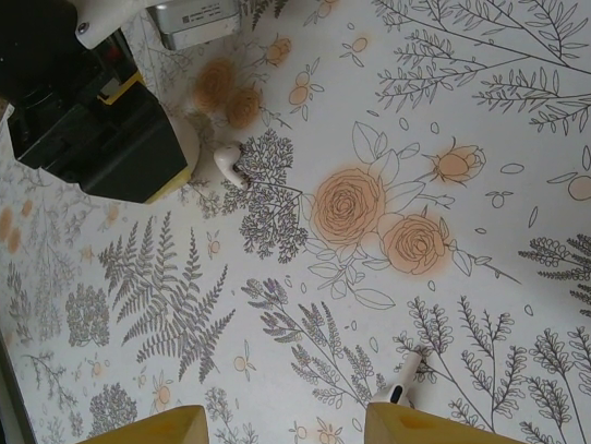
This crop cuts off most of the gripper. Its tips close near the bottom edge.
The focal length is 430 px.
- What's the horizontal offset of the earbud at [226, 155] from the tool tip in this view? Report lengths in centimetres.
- From here, 3.3 centimetres left.
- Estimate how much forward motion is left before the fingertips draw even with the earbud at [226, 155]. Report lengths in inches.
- 7.7 inches forward.
